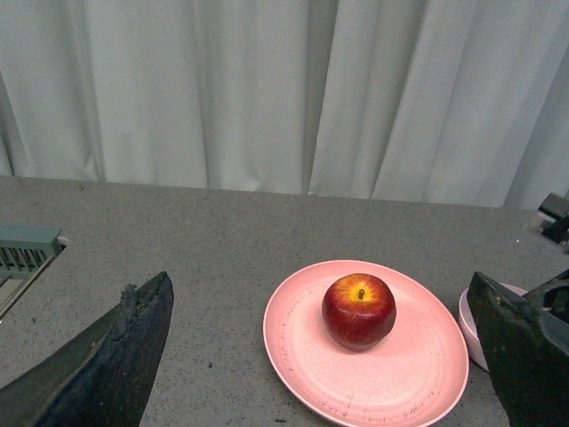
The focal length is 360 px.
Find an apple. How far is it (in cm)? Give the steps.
Location: (358, 302)
Opposite edges: (338, 279), (379, 341)
Size in the image = √((379 − 338)² + (341 − 279)²) = 74 px
True size ≈ 7.8 cm
Depth = focal length × true size ÷ size in the image = 360 × 7.8 ÷ 74 = 37.9 cm
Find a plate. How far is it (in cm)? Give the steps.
Location: (407, 382)
Opposite edges: (265, 343), (465, 343)
Size in the image = 465 − 265 = 200 px
True size ≈ 22.3 cm
Depth = focal length × true size ÷ size in the image = 360 × 22.3 ÷ 200 = 40.1 cm
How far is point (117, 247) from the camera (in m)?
0.55
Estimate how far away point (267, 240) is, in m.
0.58
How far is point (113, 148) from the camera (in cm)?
67.4
